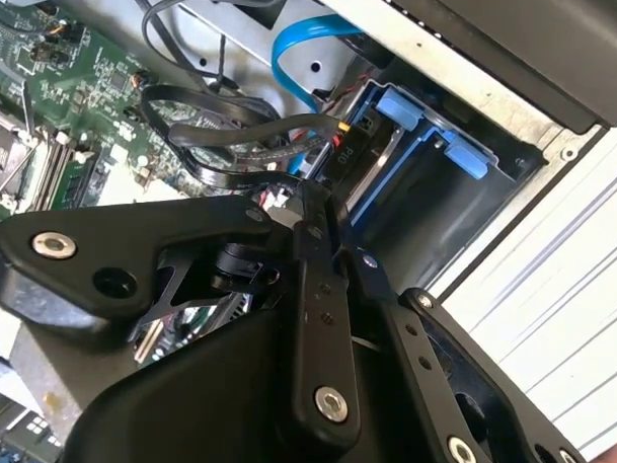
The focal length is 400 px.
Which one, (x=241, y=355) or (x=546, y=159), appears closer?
(x=241, y=355)

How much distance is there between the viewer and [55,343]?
0.068m

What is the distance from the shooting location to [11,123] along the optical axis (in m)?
0.329

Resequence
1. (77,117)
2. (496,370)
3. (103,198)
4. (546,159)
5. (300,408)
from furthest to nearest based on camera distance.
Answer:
(103,198) > (77,117) > (546,159) > (496,370) > (300,408)

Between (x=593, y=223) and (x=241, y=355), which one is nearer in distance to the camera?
(x=241, y=355)

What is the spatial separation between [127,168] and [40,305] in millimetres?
292

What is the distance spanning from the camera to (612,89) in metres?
0.123

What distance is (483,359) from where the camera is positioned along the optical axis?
0.102 meters

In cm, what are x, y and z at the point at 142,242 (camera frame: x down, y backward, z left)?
(0.2, -8.3, 3.5)

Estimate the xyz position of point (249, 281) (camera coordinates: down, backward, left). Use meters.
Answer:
(0.014, -0.111, 0.016)

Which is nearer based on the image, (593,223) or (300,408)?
(300,408)

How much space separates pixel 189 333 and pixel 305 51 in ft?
0.705

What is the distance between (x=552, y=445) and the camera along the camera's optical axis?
81 millimetres

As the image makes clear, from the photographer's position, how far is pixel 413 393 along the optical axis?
2.92 inches

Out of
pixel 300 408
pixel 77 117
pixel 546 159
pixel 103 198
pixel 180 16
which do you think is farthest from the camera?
pixel 103 198

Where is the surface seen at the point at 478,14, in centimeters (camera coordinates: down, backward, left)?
(-6.7, -12.2, -5.3)

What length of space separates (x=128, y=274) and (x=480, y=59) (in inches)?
4.74

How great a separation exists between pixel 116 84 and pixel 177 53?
0.057 meters

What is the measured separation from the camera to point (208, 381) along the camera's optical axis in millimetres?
68

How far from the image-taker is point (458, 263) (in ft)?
0.514

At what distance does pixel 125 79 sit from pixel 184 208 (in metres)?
0.257

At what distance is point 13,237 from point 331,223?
0.290 ft

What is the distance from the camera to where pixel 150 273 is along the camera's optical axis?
78 mm
